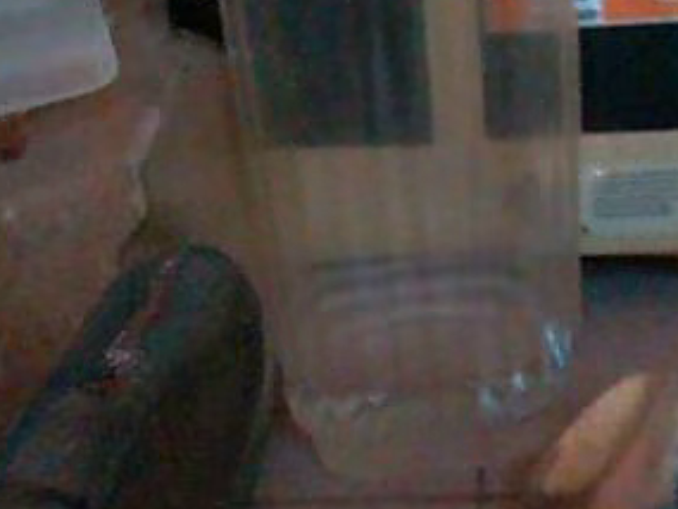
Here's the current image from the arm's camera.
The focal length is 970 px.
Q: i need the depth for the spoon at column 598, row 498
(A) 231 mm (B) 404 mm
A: (A)
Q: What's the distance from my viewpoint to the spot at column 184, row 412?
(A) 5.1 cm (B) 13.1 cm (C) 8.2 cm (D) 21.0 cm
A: (C)
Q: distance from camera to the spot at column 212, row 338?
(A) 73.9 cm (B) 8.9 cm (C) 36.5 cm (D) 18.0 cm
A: (B)
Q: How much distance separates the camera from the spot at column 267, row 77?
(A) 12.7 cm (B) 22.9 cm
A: (B)
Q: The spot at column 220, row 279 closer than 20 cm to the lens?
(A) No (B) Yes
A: (B)
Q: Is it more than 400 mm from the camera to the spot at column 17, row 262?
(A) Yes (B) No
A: (B)
